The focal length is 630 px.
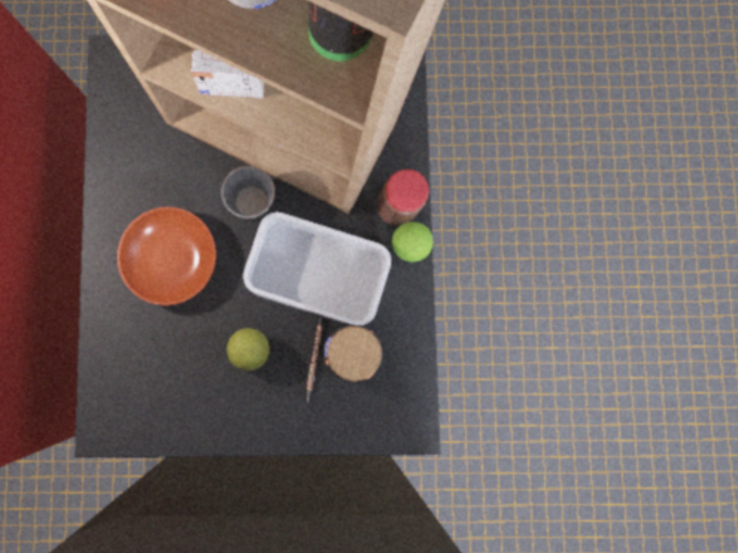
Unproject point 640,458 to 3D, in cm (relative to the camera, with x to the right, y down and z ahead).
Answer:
(80.0, 54.0, 198.2)

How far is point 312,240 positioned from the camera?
3.438 ft

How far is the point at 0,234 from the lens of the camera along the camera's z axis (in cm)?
94.6

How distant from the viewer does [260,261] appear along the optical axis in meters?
1.036

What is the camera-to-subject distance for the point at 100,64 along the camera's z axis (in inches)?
41.17

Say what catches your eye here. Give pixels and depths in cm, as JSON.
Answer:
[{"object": "jar", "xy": [352, 352], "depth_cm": 92.1}, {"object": "bin", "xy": [316, 269], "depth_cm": 104.4}, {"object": "box", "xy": [222, 78], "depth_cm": 78.5}]

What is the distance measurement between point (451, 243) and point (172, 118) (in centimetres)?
114.3

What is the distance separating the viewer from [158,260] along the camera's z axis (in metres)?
1.018

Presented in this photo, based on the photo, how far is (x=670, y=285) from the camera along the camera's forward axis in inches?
80.57

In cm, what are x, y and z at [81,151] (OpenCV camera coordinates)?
(-63.0, -27.5, 130.7)

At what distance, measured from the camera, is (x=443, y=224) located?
6.552 ft

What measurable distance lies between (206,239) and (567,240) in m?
1.348

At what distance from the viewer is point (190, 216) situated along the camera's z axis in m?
1.001

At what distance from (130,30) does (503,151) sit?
4.854 ft

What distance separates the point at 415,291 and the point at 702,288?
1372 mm
